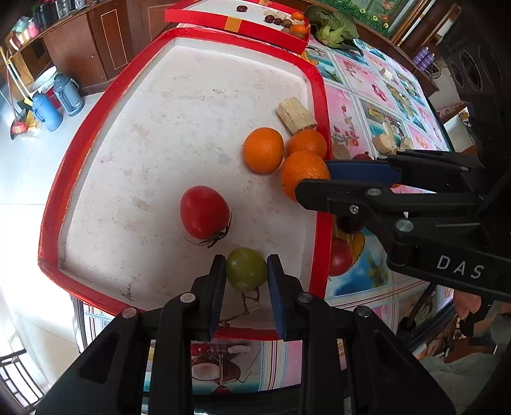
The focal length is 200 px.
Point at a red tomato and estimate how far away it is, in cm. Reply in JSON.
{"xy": [204, 212], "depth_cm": 11.5}
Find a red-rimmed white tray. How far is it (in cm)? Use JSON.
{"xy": [83, 140], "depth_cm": 10.9}
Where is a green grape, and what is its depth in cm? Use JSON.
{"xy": [247, 269], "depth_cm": 11.0}
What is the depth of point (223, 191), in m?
0.150
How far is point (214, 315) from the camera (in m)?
0.074
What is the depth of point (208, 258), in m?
0.134
